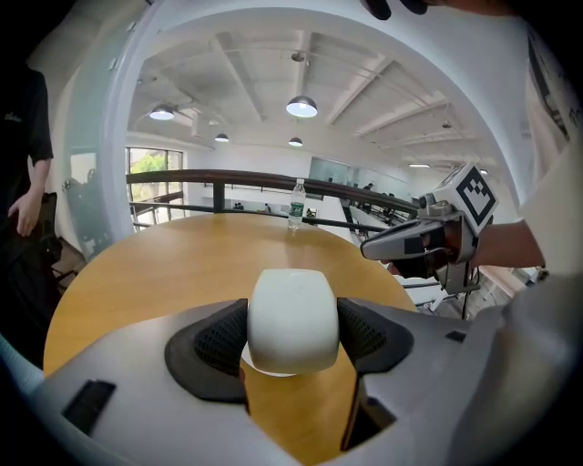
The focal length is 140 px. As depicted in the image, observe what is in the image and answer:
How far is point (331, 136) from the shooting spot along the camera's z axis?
17.016 feet

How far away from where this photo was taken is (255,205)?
6.01 m

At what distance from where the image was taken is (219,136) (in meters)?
4.46

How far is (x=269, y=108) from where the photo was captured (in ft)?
13.36

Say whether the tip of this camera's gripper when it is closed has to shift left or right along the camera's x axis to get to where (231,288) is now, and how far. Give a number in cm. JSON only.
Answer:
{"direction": "left", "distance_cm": 13.4}

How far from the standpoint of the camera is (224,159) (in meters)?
5.55

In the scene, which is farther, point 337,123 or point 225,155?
point 225,155

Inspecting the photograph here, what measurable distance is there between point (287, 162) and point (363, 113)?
3.61 meters

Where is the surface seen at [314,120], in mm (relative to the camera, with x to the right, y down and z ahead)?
(1041, -4842, 4880)

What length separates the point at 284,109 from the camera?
161.77 inches

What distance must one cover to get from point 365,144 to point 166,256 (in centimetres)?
756.4

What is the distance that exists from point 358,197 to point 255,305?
2.685 ft

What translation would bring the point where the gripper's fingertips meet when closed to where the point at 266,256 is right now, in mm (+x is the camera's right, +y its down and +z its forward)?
(-80, 16, 296)

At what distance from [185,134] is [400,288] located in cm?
648.4

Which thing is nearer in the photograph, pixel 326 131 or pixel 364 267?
pixel 364 267

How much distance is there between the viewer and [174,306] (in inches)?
7.73

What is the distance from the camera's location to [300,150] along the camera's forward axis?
216.63 inches

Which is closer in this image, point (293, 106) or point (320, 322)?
point (320, 322)

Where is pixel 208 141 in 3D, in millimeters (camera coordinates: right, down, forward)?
(-3567, -3986, 4784)

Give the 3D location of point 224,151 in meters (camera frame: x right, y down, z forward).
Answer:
(-3.015, -3.747, 5.401)

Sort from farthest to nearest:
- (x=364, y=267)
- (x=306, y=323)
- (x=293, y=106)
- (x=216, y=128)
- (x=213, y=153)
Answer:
(x=213, y=153)
(x=216, y=128)
(x=293, y=106)
(x=364, y=267)
(x=306, y=323)

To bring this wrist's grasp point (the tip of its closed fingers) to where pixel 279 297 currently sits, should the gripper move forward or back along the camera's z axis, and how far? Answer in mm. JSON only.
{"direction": "back", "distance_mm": 38}

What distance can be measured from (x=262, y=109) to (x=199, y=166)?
3731 millimetres

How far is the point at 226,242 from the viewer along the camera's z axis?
44.2cm

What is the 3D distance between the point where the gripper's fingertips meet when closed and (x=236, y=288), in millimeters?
217

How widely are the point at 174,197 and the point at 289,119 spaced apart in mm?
5772

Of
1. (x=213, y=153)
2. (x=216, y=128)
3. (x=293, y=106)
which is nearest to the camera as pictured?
(x=293, y=106)
